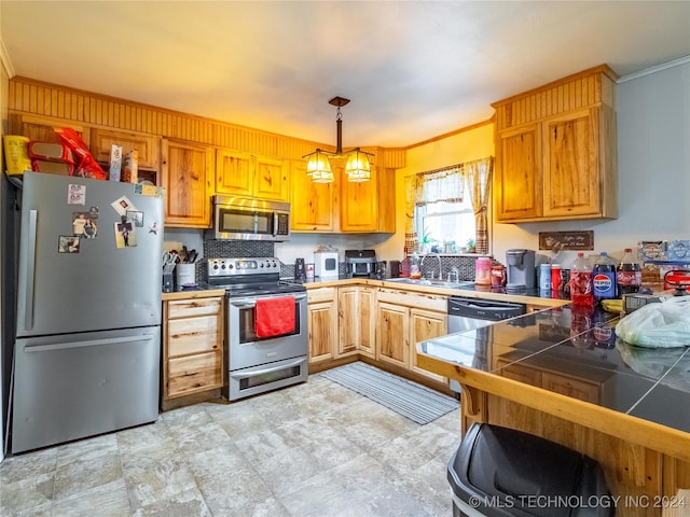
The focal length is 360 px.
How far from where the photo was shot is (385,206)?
13.7 ft

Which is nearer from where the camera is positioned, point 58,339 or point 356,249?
point 58,339

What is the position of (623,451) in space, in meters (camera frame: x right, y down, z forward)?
(0.73, 0.51, 0.94)

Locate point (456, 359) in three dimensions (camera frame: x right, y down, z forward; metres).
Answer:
(0.33, 0.30, 1.05)

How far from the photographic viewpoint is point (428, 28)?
1879mm

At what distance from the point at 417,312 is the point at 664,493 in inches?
92.3

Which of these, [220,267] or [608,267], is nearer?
[608,267]

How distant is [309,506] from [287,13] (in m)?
2.38

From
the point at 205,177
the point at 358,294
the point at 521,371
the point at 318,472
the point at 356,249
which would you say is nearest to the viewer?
the point at 521,371

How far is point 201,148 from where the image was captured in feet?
10.4

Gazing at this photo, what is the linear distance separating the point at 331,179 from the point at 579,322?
5.83 feet

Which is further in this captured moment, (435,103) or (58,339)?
(435,103)

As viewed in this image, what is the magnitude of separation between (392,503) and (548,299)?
152 cm

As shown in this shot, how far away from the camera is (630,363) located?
102 cm

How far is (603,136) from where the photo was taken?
235 cm

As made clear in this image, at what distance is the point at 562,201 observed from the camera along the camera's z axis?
2.52 metres

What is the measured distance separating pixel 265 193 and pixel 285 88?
1170 mm

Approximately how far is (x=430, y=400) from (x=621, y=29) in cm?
269

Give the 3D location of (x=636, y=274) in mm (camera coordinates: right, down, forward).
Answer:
(1705, 91, 2100)

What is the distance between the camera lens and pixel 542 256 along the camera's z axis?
2.95 meters

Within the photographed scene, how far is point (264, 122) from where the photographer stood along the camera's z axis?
327 centimetres

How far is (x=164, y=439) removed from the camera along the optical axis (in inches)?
91.5

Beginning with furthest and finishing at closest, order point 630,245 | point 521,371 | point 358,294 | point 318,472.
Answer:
1. point 358,294
2. point 630,245
3. point 318,472
4. point 521,371
